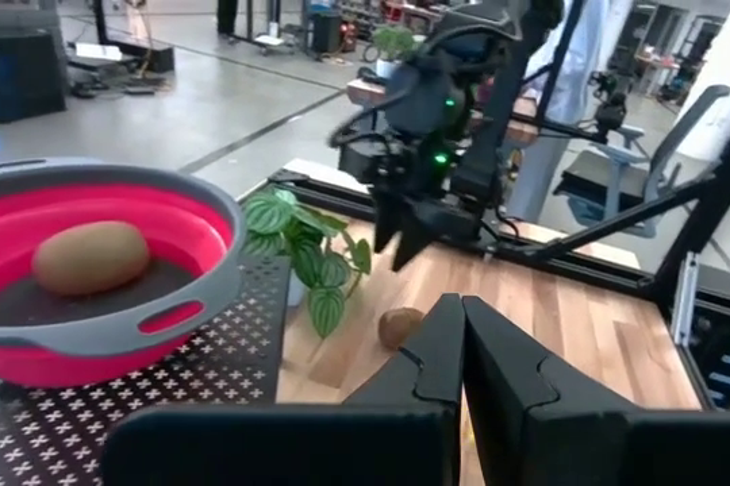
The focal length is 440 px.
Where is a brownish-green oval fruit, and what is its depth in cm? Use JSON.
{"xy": [95, 255], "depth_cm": 31.4}
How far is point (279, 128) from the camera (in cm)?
345.3
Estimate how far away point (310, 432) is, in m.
0.035
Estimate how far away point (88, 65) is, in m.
3.331
